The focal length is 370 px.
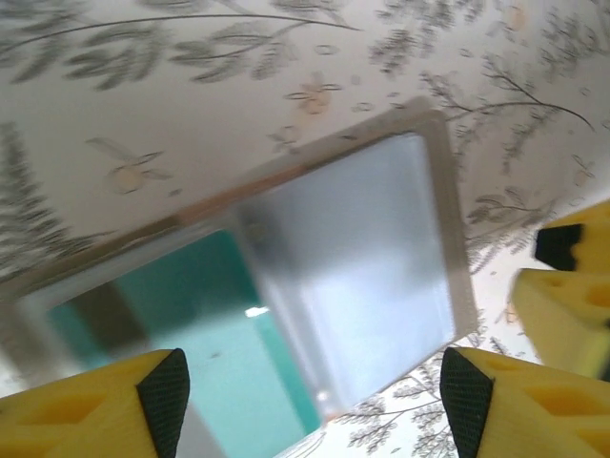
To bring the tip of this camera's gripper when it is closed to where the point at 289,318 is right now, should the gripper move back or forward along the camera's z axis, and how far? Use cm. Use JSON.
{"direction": "forward", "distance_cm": 3.6}

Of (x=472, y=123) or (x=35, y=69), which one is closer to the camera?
(x=35, y=69)

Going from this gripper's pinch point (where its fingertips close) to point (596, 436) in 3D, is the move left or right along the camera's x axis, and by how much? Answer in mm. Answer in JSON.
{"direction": "right", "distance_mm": 42}

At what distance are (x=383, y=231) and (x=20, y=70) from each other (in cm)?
12.1

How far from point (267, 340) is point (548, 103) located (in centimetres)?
16.2

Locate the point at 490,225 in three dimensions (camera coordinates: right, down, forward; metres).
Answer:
(0.084, -0.002, 0.169)

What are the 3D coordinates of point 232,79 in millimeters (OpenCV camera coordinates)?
(-23, -46, 114)

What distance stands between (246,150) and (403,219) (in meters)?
0.068

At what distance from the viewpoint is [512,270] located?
0.182 meters

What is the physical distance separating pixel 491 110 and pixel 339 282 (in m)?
0.098

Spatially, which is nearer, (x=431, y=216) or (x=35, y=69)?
(x=35, y=69)

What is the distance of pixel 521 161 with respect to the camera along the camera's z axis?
0.555ft

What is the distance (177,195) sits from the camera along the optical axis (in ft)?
0.375

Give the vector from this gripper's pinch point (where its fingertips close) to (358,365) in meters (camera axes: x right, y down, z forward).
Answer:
(0.018, 0.019, 0.052)

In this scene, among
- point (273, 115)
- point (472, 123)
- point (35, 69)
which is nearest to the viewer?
point (35, 69)

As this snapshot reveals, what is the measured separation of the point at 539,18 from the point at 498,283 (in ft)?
0.389

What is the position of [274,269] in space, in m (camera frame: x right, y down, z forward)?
(-0.011, 0.013, 0.124)

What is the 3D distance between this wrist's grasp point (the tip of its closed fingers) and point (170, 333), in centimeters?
5.0

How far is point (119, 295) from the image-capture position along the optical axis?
0.358 feet

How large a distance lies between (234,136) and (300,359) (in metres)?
0.081

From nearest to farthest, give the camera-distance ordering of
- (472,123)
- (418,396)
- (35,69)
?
(35,69) < (472,123) < (418,396)

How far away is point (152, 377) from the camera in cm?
7.5

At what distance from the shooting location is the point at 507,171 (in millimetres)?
167

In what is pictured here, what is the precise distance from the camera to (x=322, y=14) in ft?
0.394

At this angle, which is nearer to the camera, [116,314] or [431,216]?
[116,314]

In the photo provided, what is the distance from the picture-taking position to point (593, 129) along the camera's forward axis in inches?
7.24

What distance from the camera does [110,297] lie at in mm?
109
